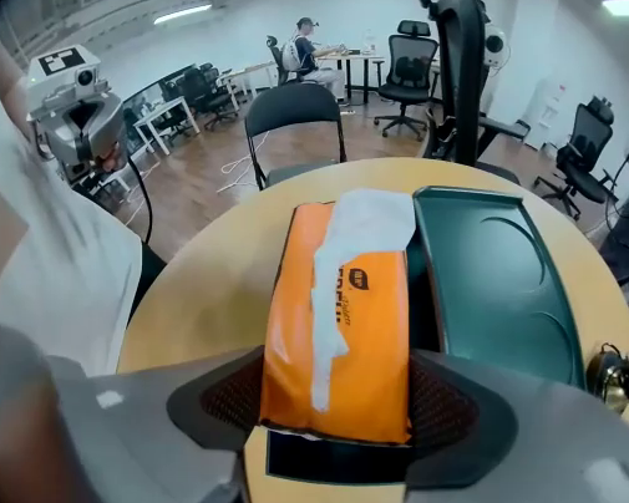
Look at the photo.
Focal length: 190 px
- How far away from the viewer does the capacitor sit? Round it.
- I can't see the capacitor here.
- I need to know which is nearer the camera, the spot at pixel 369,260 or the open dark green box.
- The spot at pixel 369,260.
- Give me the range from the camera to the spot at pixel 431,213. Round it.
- 6 inches.
